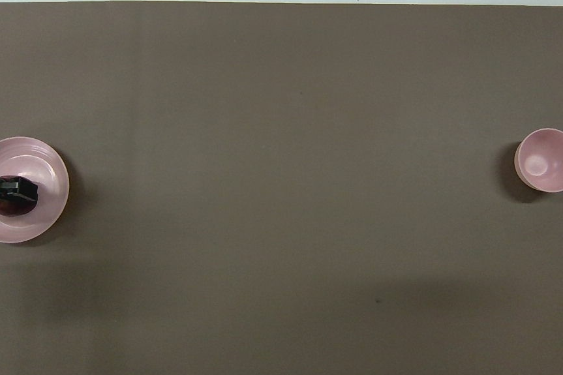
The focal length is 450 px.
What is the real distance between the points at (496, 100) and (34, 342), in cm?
99.8
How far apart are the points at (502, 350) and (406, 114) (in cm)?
48.6
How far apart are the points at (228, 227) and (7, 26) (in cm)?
62.4
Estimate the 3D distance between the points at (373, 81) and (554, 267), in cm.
50.5
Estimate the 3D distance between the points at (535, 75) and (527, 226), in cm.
31.0
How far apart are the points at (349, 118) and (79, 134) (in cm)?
53.7
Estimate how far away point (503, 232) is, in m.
0.864
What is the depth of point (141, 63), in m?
0.905
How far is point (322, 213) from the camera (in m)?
0.874
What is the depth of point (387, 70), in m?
0.915
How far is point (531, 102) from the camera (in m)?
0.902
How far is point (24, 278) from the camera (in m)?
0.843
